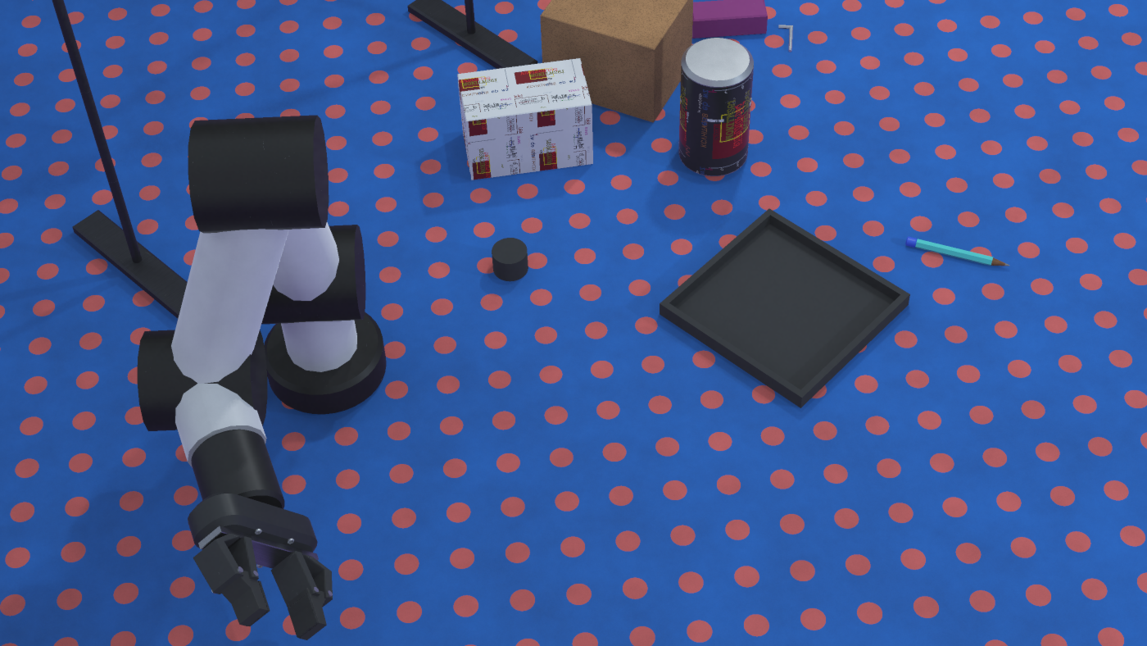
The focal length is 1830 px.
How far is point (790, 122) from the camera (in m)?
1.787
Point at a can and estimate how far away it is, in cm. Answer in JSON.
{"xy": [715, 106], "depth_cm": 166.8}
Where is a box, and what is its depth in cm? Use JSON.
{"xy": [622, 48], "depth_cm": 173.7}
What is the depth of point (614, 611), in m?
1.437
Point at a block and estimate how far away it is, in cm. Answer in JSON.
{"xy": [728, 18], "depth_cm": 185.2}
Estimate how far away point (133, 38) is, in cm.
189.1
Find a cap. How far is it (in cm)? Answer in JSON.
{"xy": [510, 259], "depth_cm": 164.8}
